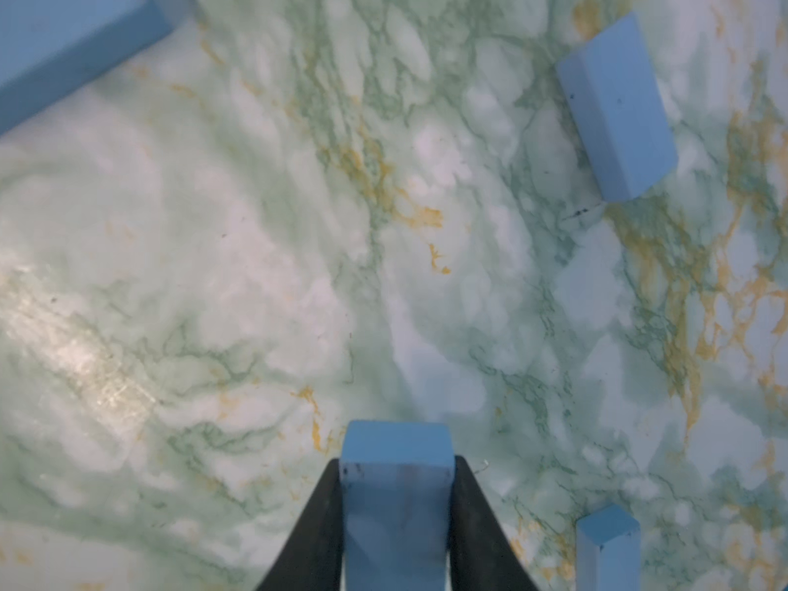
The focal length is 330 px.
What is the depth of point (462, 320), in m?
0.143
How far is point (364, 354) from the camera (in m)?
0.133
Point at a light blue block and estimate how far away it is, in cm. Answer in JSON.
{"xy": [609, 530], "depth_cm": 17.2}
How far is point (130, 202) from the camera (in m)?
0.103
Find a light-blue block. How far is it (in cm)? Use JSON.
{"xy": [606, 75], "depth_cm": 12.8}
